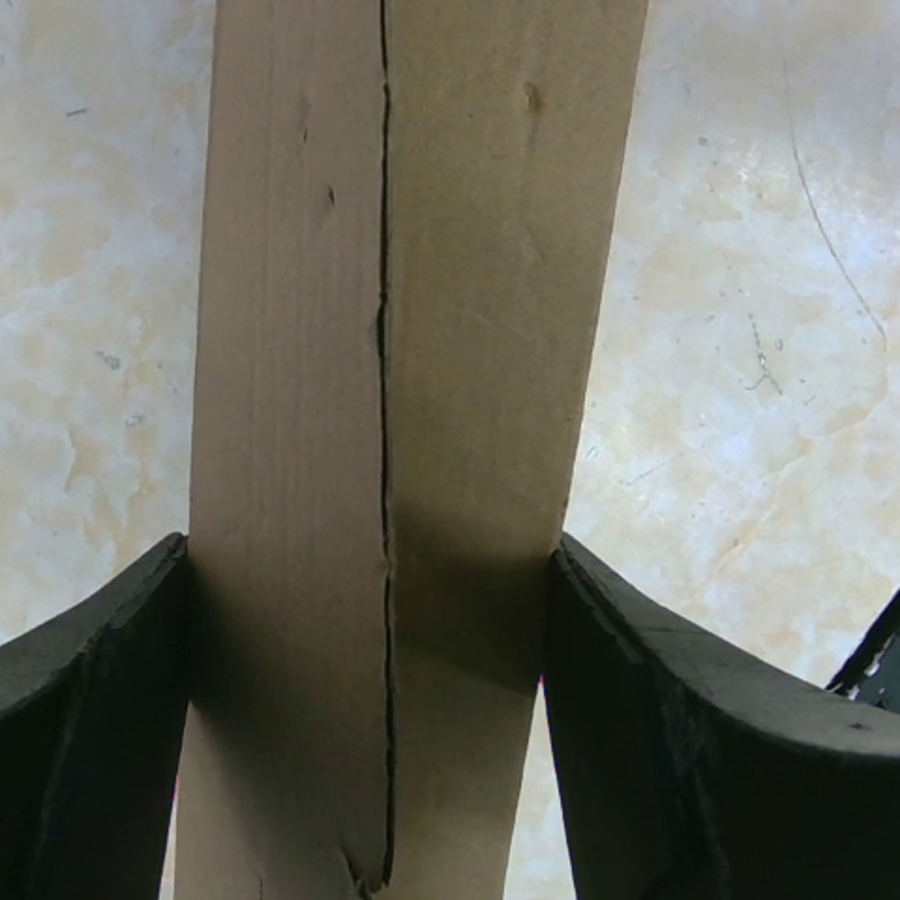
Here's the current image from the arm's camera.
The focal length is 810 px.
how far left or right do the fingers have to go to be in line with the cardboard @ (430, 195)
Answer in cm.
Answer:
Something like 0.8 cm right.
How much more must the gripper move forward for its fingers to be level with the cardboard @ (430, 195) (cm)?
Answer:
1.3 cm along the approach axis.
